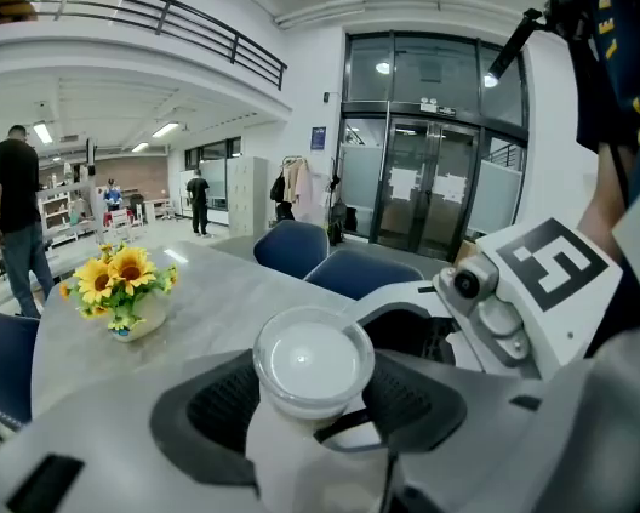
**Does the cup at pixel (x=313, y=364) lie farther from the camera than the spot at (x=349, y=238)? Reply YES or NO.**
NO

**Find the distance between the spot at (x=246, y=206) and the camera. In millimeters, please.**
~3761 mm

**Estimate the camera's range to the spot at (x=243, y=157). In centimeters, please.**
~342.5 cm

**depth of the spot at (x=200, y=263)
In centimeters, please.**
~57.3 cm

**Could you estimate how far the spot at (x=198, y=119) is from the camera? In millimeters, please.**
~3080 mm

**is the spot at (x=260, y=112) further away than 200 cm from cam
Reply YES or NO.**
YES

